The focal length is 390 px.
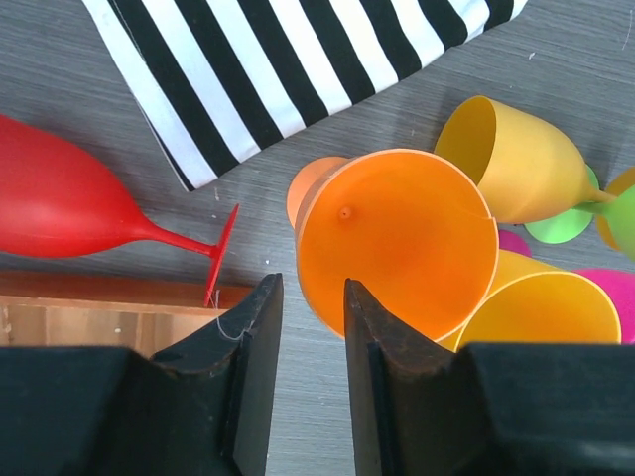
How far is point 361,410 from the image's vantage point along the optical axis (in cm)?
9.1

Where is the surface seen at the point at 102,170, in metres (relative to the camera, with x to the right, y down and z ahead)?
(-0.139, -0.045, 0.248)

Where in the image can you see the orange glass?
[398,238]

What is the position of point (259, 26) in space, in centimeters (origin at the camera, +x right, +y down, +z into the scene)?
(-4.1, -14.9, 26.8)

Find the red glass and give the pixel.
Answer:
[60, 203]

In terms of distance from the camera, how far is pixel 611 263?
0.360 m

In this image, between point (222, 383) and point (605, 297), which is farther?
point (605, 297)

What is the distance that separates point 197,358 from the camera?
7.1cm

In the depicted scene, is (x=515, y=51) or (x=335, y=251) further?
(x=515, y=51)

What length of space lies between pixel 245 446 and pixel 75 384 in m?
0.053

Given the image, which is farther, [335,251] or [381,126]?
[381,126]

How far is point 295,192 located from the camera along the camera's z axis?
0.306m

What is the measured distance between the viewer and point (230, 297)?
0.296 m

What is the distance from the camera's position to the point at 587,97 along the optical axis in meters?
0.319

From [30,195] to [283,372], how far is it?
0.231 metres

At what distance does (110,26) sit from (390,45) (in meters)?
0.191

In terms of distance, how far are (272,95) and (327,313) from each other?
0.597ft

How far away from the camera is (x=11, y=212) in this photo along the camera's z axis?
0.728 ft

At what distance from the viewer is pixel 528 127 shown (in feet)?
0.807
